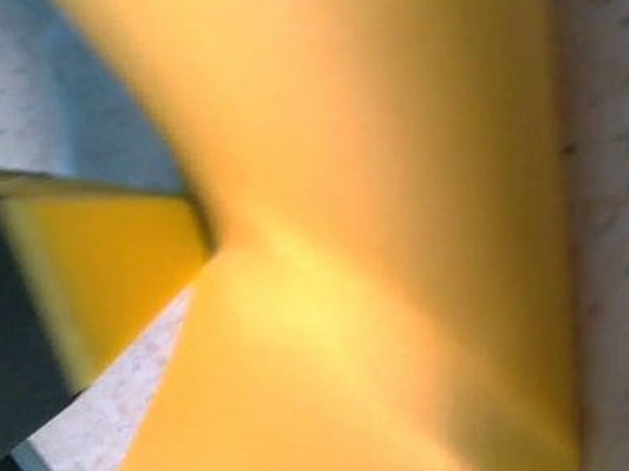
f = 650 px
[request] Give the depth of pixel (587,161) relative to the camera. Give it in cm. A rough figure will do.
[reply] About 7 centimeters from the camera.
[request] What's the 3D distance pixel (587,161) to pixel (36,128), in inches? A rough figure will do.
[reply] Just about 7 inches.
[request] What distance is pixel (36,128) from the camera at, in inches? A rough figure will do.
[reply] Approximately 8 inches.
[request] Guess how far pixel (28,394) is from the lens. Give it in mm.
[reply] About 108 millimeters from the camera.
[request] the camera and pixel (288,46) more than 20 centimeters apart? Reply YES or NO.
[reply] NO.
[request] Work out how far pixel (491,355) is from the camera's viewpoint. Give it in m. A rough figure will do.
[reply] Estimated at 0.08 meters.
